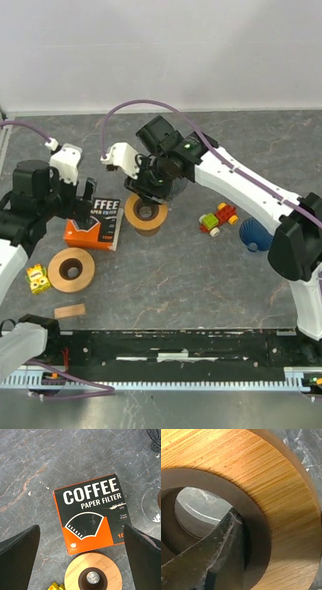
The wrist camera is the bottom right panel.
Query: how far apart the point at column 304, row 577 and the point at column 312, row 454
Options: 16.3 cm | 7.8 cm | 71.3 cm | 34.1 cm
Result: 16.3 cm
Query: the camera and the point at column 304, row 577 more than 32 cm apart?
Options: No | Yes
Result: No
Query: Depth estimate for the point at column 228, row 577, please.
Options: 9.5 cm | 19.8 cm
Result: 9.5 cm
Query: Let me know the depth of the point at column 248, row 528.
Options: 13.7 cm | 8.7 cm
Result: 13.7 cm
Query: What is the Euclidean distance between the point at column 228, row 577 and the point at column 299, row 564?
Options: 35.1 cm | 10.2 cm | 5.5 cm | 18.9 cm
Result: 5.5 cm
